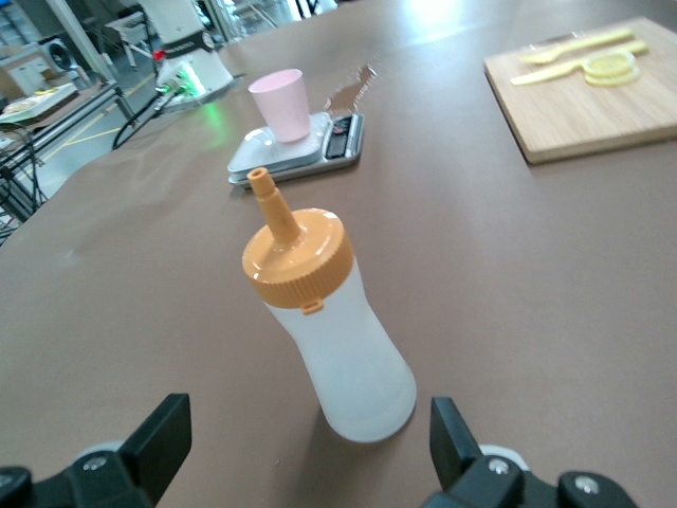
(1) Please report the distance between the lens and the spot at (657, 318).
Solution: 28.4 cm.
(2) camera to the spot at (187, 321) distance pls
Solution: 42.9 cm.
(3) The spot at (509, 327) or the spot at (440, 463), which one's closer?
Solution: The spot at (440, 463).
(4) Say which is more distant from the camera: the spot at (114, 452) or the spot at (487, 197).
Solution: The spot at (487, 197).
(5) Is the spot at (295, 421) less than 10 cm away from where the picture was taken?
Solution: No.
